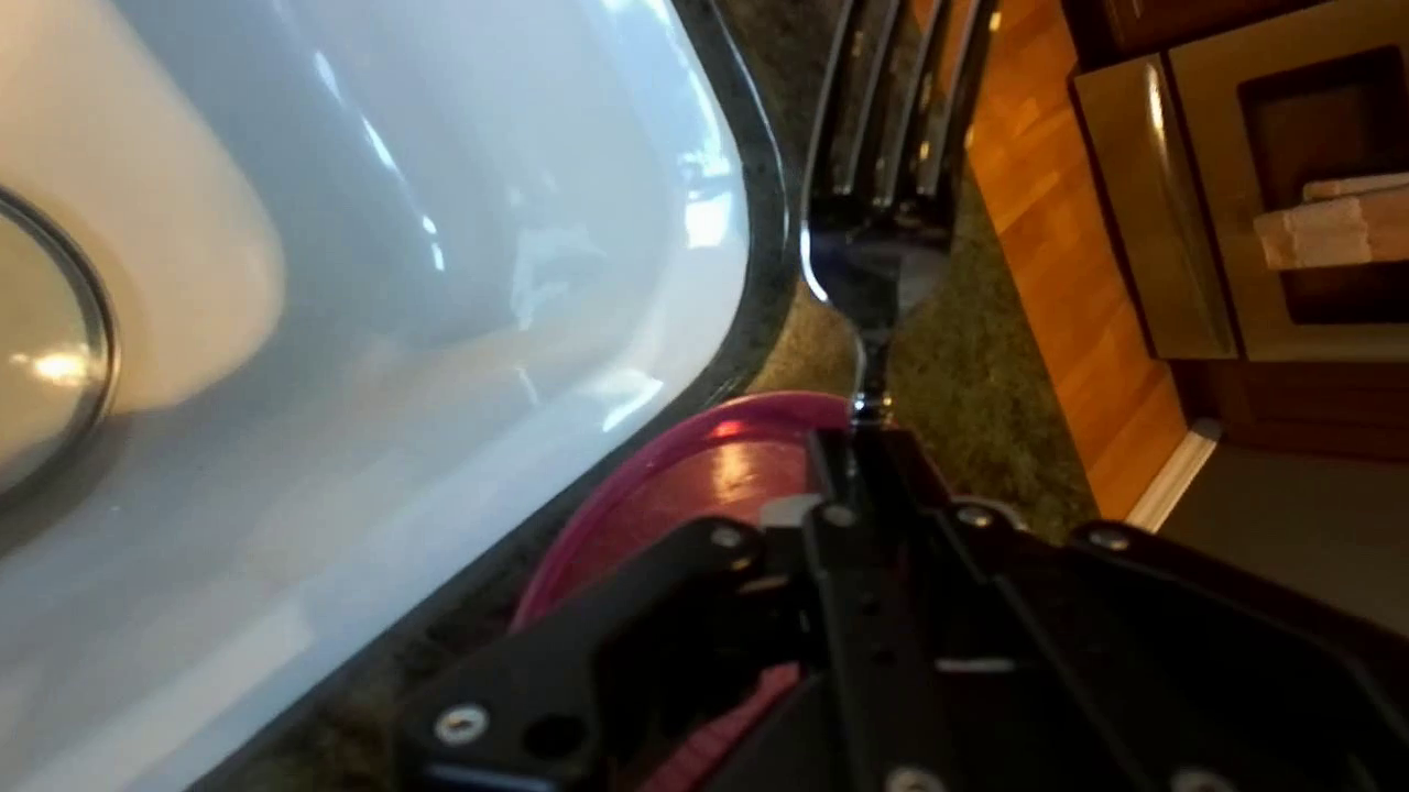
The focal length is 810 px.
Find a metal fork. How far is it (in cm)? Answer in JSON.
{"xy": [883, 174], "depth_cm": 15.6}
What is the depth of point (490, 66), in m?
0.32
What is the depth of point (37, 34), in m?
0.35
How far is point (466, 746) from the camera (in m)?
0.08
